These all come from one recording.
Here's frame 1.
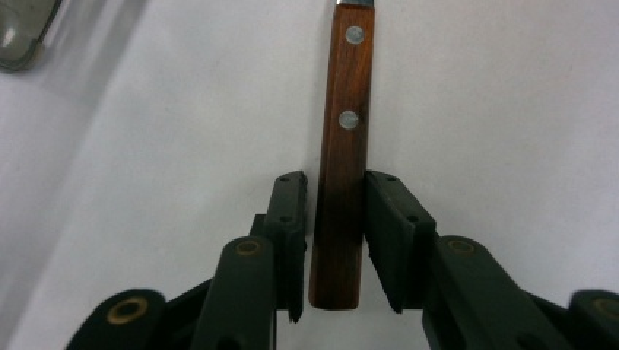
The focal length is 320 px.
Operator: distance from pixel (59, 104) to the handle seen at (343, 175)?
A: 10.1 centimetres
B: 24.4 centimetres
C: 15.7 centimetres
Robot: A
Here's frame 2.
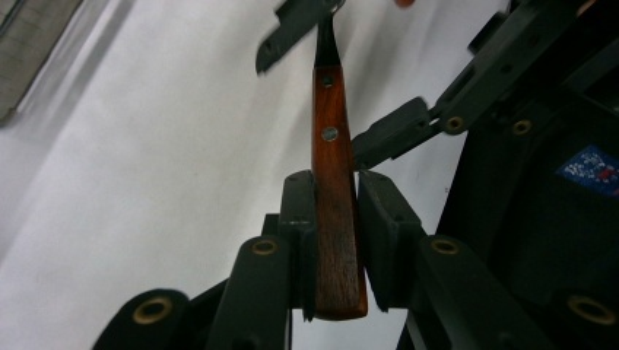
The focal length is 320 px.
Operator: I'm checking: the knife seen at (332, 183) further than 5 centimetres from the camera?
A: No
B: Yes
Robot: B
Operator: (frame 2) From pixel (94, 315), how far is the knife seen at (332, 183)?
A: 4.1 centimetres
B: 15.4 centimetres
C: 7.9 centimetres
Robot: B
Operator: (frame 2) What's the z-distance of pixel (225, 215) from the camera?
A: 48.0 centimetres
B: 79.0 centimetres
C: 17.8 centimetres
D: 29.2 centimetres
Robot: C
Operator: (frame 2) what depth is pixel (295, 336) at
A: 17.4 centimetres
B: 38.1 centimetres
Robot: A
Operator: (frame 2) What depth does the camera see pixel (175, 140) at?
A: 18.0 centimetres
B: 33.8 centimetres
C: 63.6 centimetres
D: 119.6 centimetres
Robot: A
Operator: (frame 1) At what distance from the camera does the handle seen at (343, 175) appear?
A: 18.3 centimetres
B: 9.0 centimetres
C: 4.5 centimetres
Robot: B
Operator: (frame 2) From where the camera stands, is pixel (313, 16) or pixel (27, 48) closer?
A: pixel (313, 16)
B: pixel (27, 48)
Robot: A
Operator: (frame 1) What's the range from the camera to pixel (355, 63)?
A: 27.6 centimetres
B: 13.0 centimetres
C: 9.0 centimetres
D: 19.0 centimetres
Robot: C
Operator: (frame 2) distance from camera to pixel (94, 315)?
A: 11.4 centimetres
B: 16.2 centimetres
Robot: B
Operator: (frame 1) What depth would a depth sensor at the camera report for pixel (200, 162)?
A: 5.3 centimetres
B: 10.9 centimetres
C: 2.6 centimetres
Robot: B
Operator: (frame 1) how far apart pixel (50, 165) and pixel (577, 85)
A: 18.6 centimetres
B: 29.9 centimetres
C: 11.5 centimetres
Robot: A
